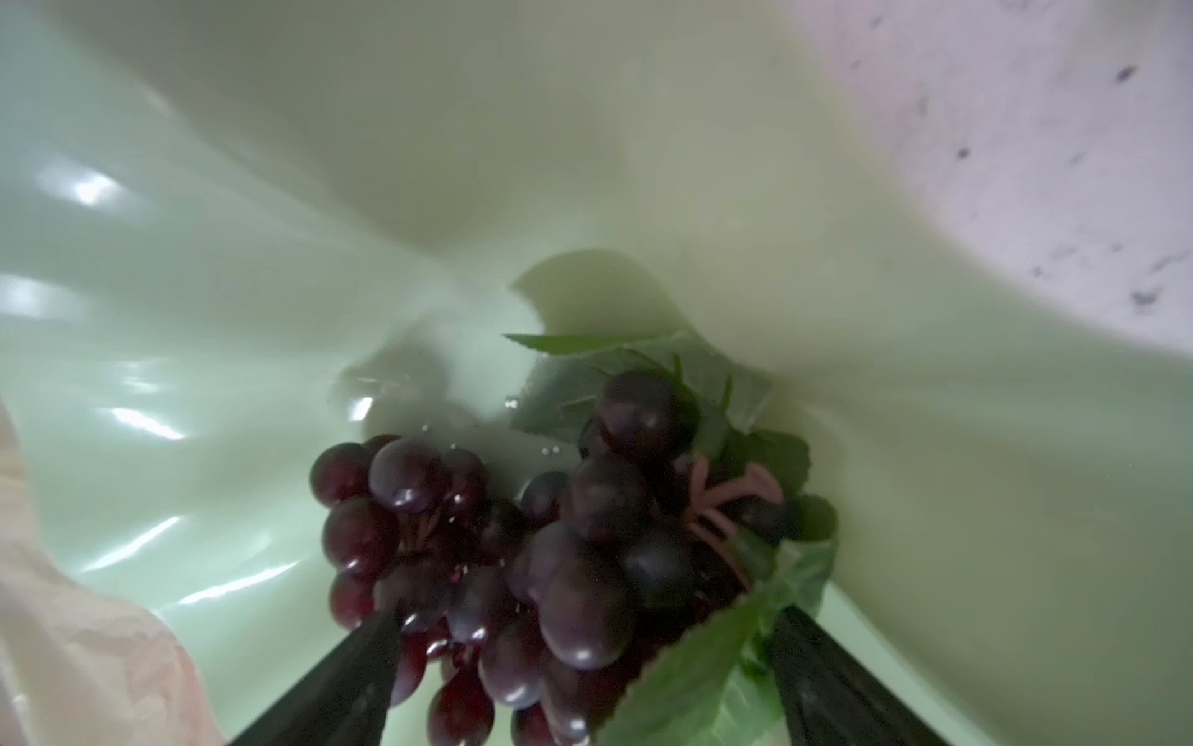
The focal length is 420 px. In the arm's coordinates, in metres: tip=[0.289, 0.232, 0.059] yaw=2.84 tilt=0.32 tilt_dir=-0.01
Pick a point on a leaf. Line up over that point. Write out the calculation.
Leaf: at (581, 361)
Where the gripper would land: (579, 634)
Offset right in the picture ≈ -0.013 m
Offset up in the picture ≈ 0.041 m
Picture right, in the arm's axes = (cos(yaw), sin(yaw)) = (cos(2.84), sin(2.84)) = (-0.955, 0.297)
Picture up, in the arm's axes = (-sin(yaw), cos(yaw)) = (-0.297, -0.955)
Move = offset right × picture right + offset up × picture up = -0.013 × (-0.955, 0.297) + 0.041 × (-0.297, -0.955) = (0.000, -0.043) m
Target = tip + move = (0.289, 0.232) + (0.000, -0.043) = (0.289, 0.189) m
Distance to move = √(0.000² + (-0.043)²) = 0.043 m
Already lined up (within 0.02 m)? 0.043 ≥ 0.02, so no
